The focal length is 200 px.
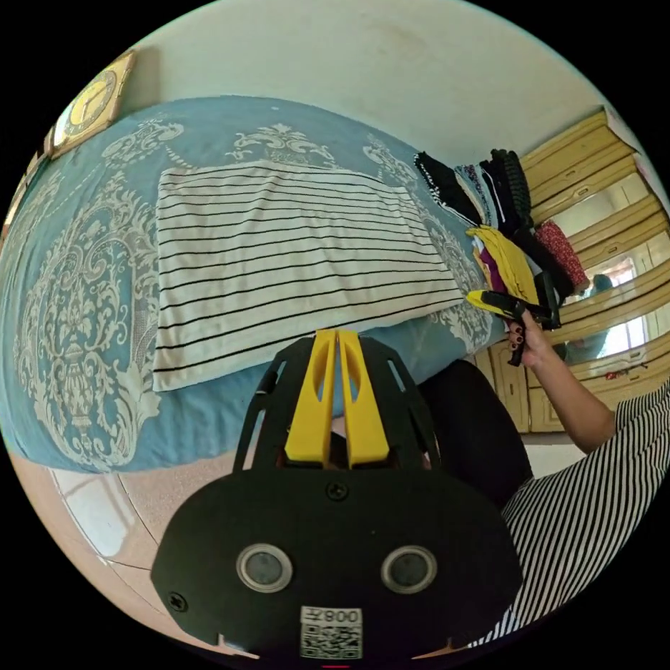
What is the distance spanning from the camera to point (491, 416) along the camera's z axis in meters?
0.38

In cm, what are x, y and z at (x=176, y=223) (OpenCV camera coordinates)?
(-27.9, -19.8, 25.5)

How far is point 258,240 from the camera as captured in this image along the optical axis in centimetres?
31.7

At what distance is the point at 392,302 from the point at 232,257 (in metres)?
0.30

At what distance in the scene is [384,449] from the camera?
2.44 inches

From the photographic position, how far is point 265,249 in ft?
1.05

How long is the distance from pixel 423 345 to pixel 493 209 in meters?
1.16

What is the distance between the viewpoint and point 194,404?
22.5 centimetres

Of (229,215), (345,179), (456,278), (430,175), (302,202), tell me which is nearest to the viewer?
(229,215)

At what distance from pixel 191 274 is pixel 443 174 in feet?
4.18

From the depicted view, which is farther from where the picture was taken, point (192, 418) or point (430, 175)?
point (430, 175)

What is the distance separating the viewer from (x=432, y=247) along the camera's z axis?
1.758ft

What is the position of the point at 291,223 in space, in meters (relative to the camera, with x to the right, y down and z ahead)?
(-0.085, -0.217, 0.351)

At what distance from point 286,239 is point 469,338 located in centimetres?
55.8

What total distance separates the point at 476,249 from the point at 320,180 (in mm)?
765

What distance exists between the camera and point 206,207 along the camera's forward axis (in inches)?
11.37

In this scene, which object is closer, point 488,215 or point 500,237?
point 500,237

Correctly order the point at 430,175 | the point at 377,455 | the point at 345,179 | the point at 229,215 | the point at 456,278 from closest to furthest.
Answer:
the point at 377,455
the point at 229,215
the point at 345,179
the point at 456,278
the point at 430,175

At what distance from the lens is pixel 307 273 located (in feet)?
1.08

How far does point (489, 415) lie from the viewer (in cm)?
38.3

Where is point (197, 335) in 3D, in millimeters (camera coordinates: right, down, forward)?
(-189, -1, 239)

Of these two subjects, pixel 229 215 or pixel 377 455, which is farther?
pixel 229 215

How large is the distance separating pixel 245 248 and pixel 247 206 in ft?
0.36
